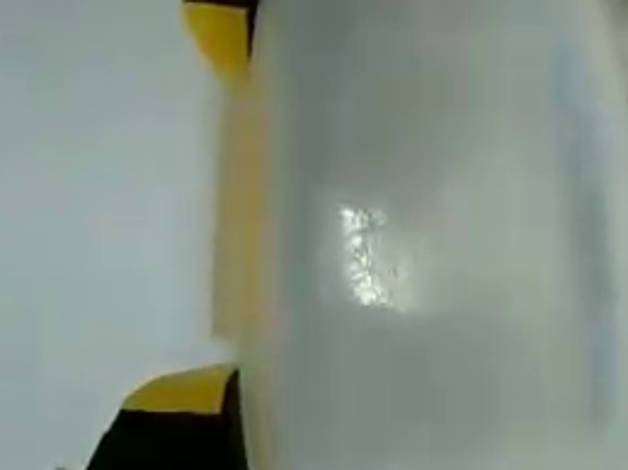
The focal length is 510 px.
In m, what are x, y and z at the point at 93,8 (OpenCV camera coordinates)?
(-0.118, -0.101, 0.223)

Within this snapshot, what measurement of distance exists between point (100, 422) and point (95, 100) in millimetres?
132

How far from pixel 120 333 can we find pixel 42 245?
0.053m

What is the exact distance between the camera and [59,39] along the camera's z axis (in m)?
0.223

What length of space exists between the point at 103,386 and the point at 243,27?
0.143m

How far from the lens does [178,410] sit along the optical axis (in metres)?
0.097

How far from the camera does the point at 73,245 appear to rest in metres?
0.199

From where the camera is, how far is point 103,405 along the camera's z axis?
185mm

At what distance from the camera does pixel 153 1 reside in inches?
8.60

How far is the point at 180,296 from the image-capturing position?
18.8cm

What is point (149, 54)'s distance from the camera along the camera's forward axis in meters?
0.212

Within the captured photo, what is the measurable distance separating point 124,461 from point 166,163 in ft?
0.453

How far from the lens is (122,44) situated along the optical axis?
21.6 cm

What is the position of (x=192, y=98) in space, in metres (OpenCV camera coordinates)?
(-0.052, -0.053, 0.204)

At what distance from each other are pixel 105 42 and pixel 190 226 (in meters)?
0.101

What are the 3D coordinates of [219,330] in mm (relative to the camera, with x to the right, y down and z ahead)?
(-35, 35, 184)

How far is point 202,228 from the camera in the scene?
0.192m
